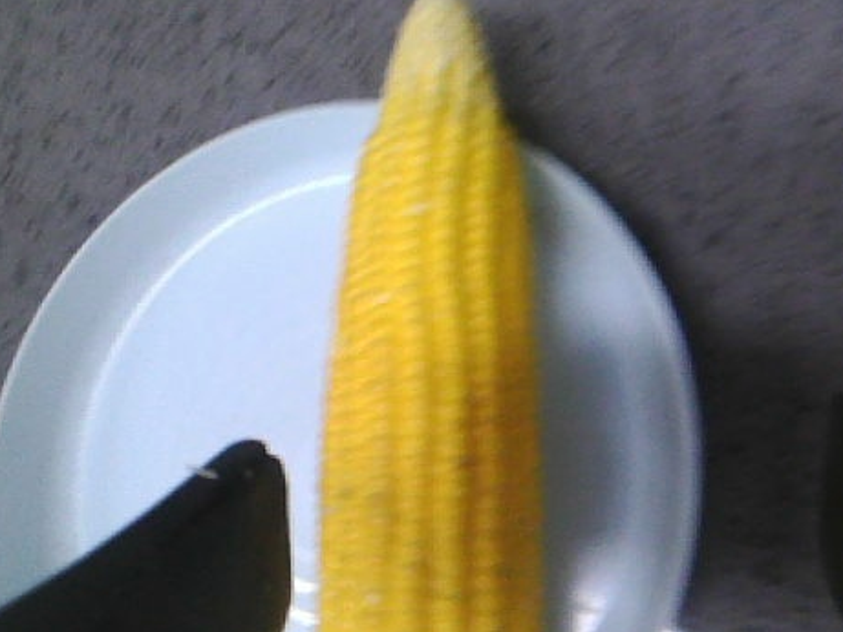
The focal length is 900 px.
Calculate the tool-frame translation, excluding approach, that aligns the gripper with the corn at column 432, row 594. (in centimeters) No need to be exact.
left: 2 centimeters, down: 5 centimeters
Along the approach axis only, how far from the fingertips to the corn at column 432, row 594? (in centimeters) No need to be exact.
4 centimeters
